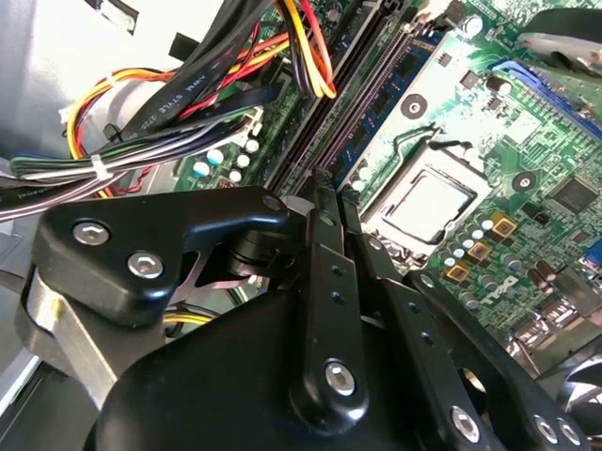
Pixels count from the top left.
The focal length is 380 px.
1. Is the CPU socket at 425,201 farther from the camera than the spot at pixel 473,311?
no
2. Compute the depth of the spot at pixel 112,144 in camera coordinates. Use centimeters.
It's about 12.2 cm away.
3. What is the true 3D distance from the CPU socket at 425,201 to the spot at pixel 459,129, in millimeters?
About 39 mm.
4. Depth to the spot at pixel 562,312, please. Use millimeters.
About 232 mm from the camera.
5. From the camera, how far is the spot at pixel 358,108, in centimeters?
Estimated at 16.6 cm.
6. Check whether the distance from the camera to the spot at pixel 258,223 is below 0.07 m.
no
